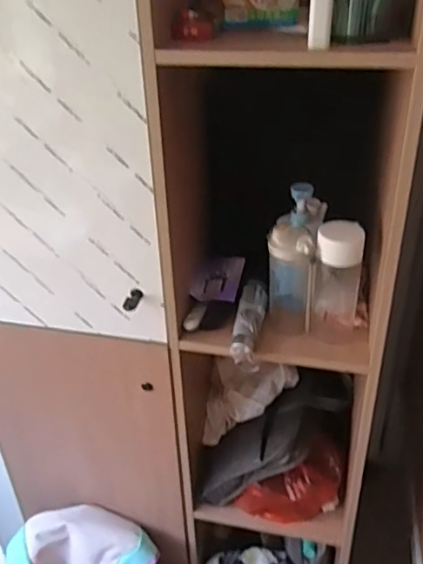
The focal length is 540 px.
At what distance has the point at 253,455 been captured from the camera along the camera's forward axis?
1.121 metres

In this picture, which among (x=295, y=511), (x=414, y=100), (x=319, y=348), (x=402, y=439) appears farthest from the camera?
(x=402, y=439)

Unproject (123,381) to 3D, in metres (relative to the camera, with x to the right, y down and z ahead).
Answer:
(-0.169, 0.188, 1.038)

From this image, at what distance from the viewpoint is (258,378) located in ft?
3.987

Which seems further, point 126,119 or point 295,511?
point 295,511

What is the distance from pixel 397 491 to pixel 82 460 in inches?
43.27

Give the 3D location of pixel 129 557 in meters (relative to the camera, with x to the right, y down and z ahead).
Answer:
(-0.179, 0.594, 1.209)

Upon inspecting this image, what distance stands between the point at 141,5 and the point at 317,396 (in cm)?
87.5

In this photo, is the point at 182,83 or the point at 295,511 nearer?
the point at 182,83

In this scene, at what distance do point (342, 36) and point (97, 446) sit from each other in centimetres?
93.3

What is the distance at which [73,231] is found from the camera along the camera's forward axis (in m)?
0.873

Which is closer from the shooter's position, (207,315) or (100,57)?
(100,57)

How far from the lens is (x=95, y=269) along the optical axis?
902 millimetres

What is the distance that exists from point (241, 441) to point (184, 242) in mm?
529

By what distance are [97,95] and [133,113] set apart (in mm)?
58

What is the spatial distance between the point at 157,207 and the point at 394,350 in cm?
114.4

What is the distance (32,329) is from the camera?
1015 mm

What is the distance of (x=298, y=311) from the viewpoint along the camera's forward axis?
0.982m

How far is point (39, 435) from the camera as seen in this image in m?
1.204

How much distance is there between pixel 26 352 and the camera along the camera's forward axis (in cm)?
108.4

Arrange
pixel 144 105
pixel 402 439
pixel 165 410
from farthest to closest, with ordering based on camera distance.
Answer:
pixel 402 439 → pixel 165 410 → pixel 144 105

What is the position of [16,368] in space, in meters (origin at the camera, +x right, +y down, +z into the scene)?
(-0.404, 0.177, 1.123)

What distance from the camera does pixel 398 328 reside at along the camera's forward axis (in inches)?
64.52
